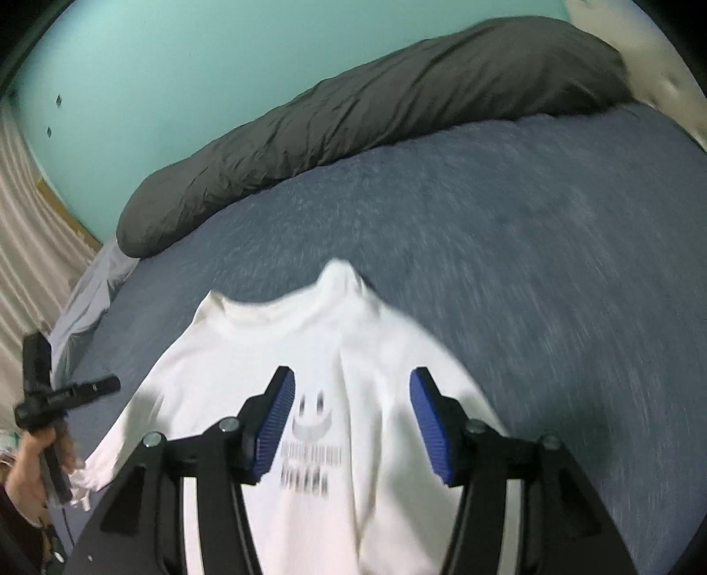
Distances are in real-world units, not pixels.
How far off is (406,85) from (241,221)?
0.437 meters

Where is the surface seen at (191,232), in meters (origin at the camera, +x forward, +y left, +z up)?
(0.703, 0.488, 0.213)

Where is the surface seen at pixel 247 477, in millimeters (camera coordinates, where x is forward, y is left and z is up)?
(63, 30, -50)

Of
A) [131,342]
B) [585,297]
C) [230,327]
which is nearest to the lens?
[585,297]

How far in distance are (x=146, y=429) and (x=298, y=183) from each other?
0.522 m

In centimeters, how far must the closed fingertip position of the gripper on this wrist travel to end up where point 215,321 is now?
23.8

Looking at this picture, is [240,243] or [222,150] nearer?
[240,243]

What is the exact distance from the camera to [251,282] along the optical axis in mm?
332

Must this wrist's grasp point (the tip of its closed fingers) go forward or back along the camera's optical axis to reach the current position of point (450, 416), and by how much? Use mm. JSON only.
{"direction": "back", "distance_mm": 46}

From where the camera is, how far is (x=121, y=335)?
476 millimetres

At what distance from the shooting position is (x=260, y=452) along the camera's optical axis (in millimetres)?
71

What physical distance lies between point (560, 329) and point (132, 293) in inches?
38.44

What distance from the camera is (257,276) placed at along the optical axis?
1.099 feet

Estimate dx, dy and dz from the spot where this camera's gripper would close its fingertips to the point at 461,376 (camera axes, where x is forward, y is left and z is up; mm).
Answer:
(29, -68, -10)

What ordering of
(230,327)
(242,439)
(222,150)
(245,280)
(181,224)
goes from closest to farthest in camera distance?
1. (242,439)
2. (230,327)
3. (245,280)
4. (222,150)
5. (181,224)

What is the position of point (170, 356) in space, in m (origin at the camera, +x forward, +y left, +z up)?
(0.287, 0.232, -0.068)

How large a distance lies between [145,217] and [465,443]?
3.329 feet

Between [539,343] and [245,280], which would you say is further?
[245,280]

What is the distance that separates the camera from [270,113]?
1.717ft

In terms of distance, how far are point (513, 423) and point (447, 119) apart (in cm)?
53.2

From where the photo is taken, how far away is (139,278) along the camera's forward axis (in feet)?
2.321

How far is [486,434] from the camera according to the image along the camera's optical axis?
7.1cm

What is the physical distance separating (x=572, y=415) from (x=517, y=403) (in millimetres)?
38

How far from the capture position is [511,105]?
0.349 metres

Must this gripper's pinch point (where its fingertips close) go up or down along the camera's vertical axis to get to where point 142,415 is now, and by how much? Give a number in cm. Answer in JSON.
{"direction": "down", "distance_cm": 10.5}

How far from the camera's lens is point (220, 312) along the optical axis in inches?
11.87

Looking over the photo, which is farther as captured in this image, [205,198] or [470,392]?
[205,198]
